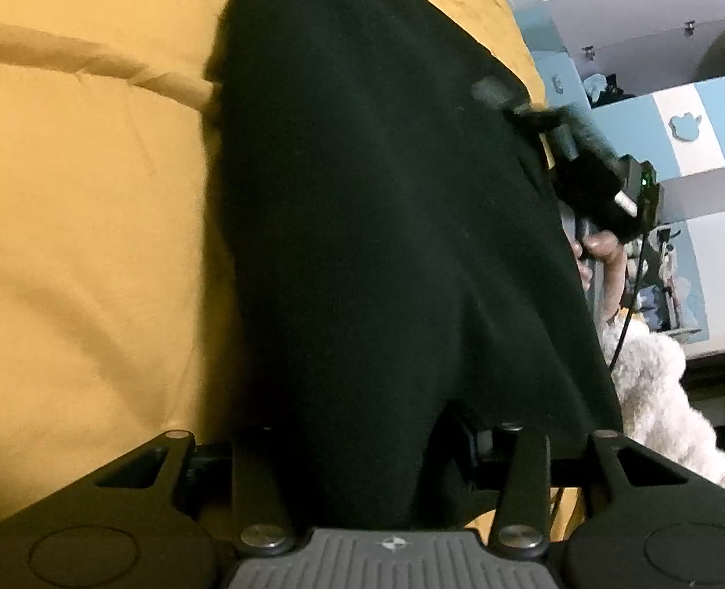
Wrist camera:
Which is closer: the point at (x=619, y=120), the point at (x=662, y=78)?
point at (x=619, y=120)
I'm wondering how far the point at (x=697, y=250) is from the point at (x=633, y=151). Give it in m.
0.66
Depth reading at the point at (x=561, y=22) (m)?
1.48
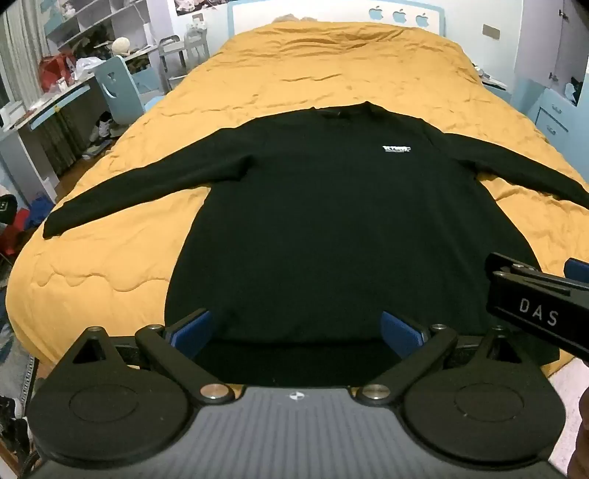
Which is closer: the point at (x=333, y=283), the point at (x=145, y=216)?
point at (x=333, y=283)
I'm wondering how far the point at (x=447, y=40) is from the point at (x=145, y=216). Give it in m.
2.09
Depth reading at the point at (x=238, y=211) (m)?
0.48
